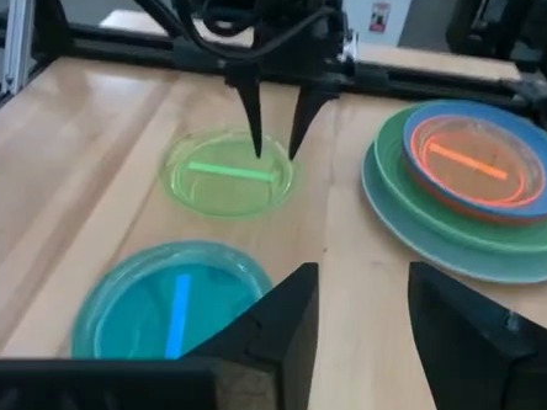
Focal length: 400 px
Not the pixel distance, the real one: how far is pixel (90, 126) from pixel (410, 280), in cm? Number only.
50.8
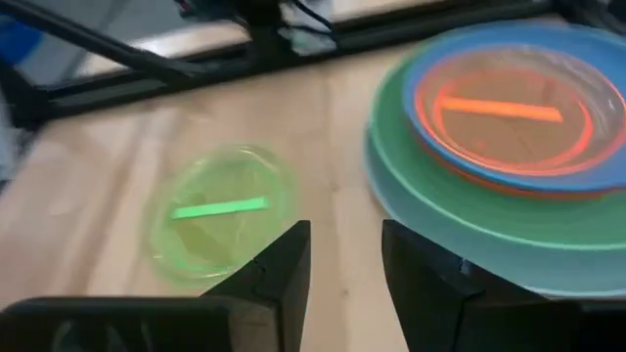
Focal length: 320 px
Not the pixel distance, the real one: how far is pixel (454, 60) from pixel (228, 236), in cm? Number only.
26.8
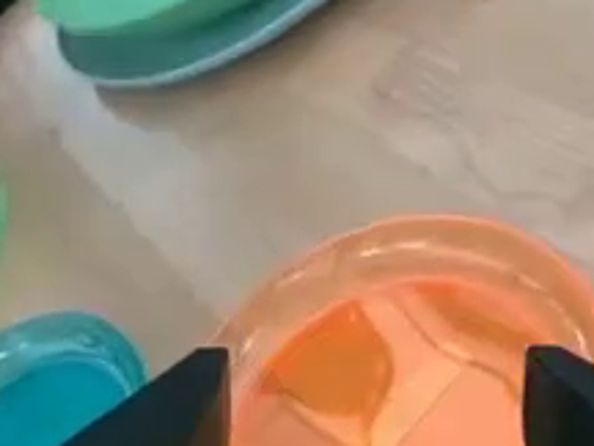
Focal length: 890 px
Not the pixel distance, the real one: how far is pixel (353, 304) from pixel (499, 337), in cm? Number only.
5.8
